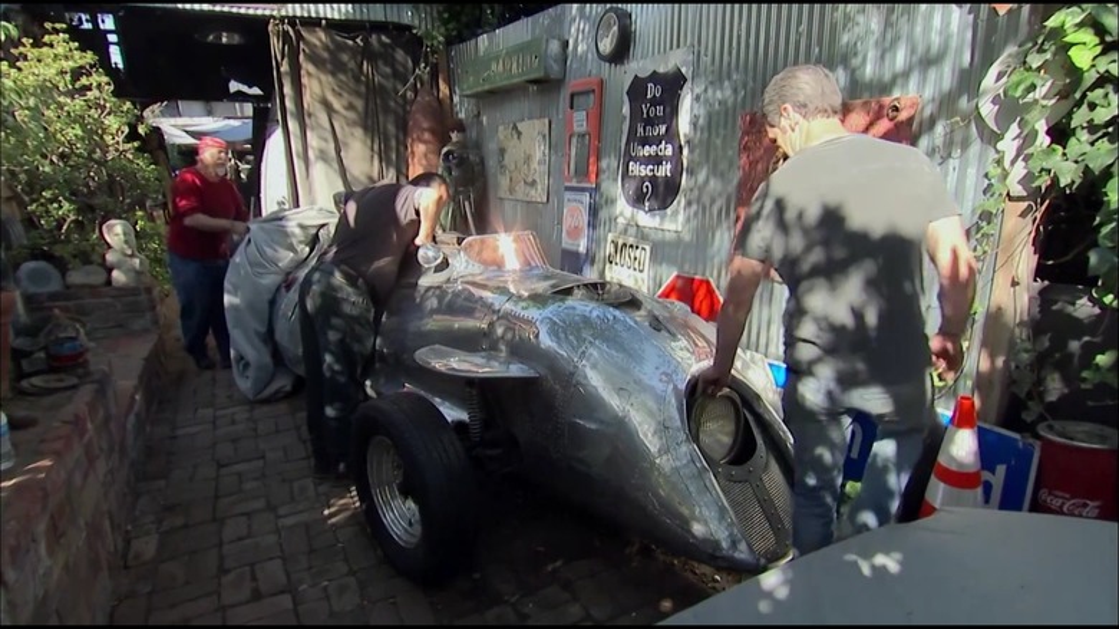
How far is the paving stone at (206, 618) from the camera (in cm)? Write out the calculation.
Edges: (189, 620), (224, 620)
Actual span ≈ 13.4 cm
Span in the image = 224 - 189 = 35 px
Focal length ≈ 650 px
Distance from the camera = focal length × actual span / span in the image = 650 × 13.4 / 35 = 248.9 cm
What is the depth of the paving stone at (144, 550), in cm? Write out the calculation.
Edges: (158, 534), (127, 566)
Actual span ≈ 20.1 cm
Span in the image = √((158 - 127)² + (566 - 534)²) = 45 px
Distance from the camera = focal length × actual span / span in the image = 650 × 20.1 / 45 = 290.3 cm
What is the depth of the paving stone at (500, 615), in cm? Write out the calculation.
Edges: (484, 619), (522, 620)
Actual span ≈ 14.4 cm
Span in the image = √((522 - 484)² + (620 - 619)²) = 38 px
Distance from the camera = focal length × actual span / span in the image = 650 × 14.4 / 38 = 246.3 cm
